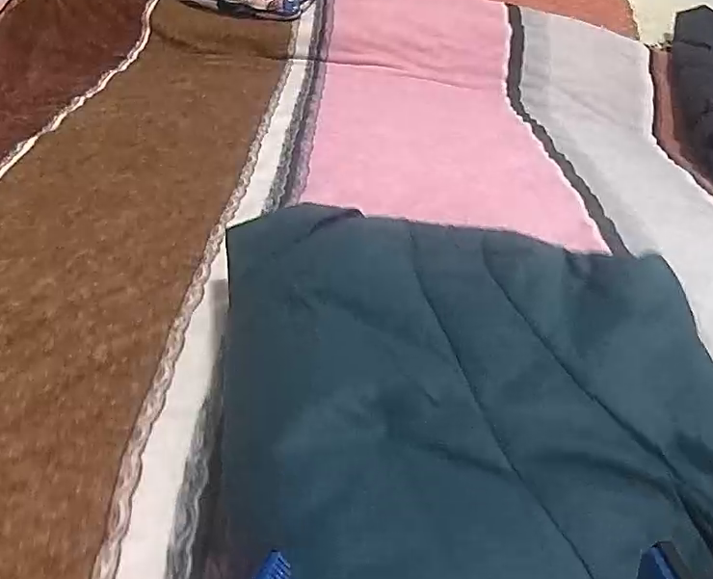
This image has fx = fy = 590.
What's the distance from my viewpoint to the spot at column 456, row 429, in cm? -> The camera is 21.2 centimetres from the spot at column 456, row 429.
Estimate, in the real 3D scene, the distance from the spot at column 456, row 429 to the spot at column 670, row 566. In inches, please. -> Around 5.1 inches.
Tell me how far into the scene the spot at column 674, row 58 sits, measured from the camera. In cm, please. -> Roughly 115.2 centimetres from the viewpoint.
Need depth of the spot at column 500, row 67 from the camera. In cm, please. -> About 109.6 centimetres.
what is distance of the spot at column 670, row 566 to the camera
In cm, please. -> Close to 8.5 centimetres.
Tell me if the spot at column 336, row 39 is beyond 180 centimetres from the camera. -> no
